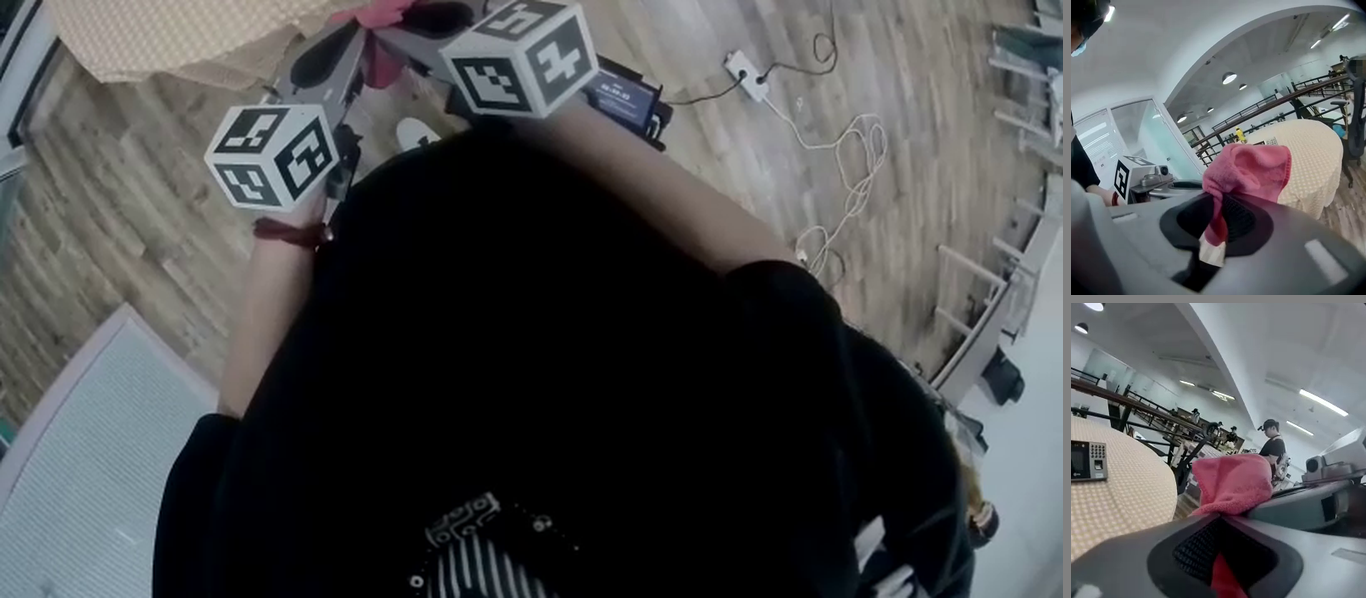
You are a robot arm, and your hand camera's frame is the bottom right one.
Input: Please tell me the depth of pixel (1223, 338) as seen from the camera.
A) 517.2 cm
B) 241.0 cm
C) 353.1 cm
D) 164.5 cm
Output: D)
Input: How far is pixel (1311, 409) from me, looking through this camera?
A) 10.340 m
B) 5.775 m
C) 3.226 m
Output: C)
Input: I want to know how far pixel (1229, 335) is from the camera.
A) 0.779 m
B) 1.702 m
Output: B)
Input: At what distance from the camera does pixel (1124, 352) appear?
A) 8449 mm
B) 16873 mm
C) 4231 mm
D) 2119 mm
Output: C)
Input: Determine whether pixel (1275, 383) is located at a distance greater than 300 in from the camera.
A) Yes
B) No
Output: B)
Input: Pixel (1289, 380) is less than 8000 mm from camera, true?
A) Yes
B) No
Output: A)
